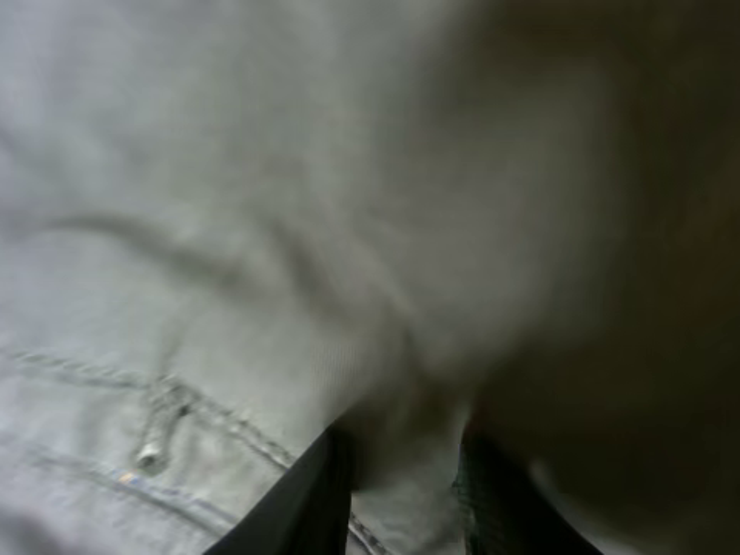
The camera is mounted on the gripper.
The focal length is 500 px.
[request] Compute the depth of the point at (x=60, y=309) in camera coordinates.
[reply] ~11.2 centimetres
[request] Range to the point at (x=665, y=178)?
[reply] ~7.1 centimetres
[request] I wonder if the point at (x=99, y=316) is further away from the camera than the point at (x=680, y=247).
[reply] yes
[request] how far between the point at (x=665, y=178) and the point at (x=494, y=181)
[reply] ~2.5 centimetres
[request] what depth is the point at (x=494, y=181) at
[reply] ~7.8 centimetres
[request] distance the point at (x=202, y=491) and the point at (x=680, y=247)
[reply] ~10.5 centimetres
